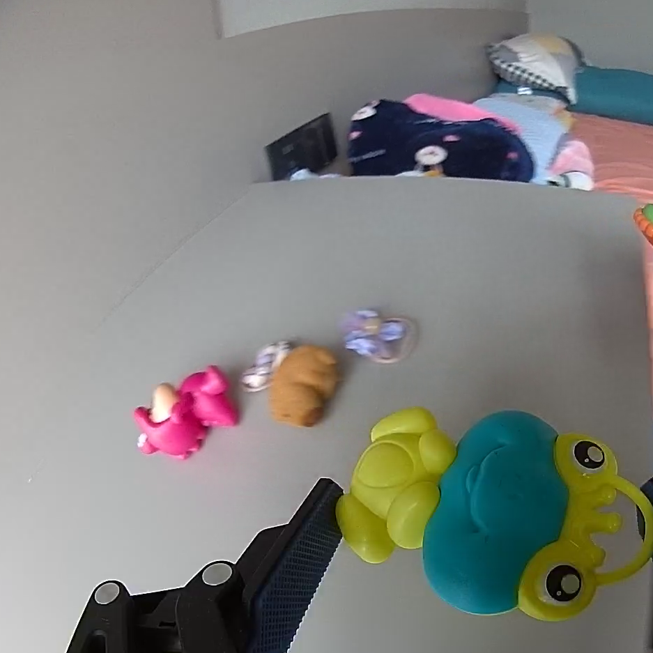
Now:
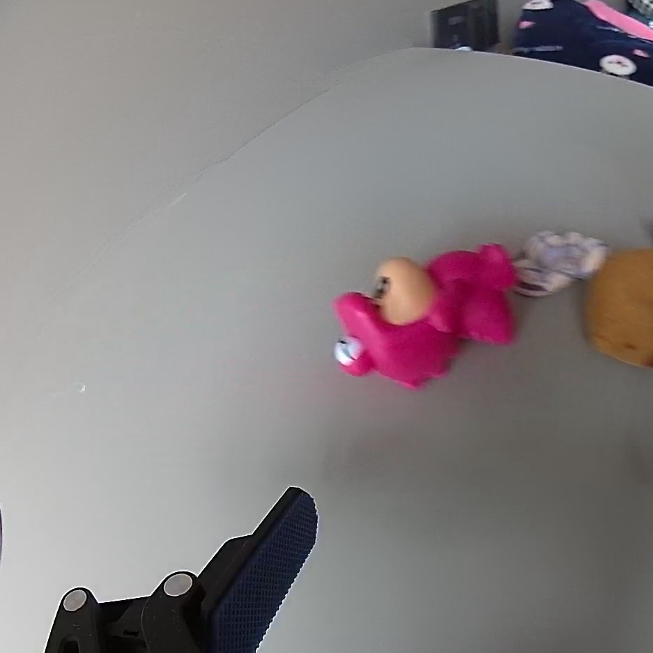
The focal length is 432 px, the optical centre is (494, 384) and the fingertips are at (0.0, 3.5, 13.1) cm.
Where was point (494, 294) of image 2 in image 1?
[213, 397]
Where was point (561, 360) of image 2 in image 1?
[263, 430]
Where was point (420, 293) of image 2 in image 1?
[166, 404]
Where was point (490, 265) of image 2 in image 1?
[208, 380]
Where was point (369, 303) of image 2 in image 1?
[146, 412]
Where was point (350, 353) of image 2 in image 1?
[144, 440]
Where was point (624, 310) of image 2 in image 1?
[280, 392]
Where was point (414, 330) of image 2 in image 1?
[167, 425]
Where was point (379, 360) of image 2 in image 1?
[158, 445]
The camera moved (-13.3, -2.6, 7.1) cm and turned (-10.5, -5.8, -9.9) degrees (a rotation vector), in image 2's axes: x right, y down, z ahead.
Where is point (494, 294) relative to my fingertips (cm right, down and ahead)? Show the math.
Same point in image 1: (213, 397)
Lens distortion: too large to triangulate
Depth by eye ≈ 14.6 cm
Right of the camera = (x − centre x) × depth ÷ focal length = (494 − 494) × 14.6 ÷ 432 = 0.0 cm
Down from the camera = (y − centre y) × depth ÷ focal length = (294 − 384) × 14.6 ÷ 432 = -3.0 cm
Offset = (right, down, depth) − fingertips = (0.0, -3.0, 14.6) − (0.0, 3.5, 13.1) = (0.0, -6.5, 1.5) cm
Is that point where the fingertips would close? no
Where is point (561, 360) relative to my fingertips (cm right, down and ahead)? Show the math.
Same point in image 1: (263, 430)
Lens distortion: too large to triangulate
Depth by eye ≈ 16.0 cm
Right of the camera = (x − centre x) × depth ÷ focal length = (561 − 494) × 16.0 ÷ 432 = 2.5 cm
Down from the camera = (y − centre y) × depth ÷ focal length = (360 − 384) × 16.0 ÷ 432 = -0.9 cm
Offset = (right, down, depth) − fingertips = (2.5, -0.9, 16.0) − (0.0, 3.5, 13.1) = (2.5, -4.4, 2.9) cm
Is that point where the fingertips would close? no
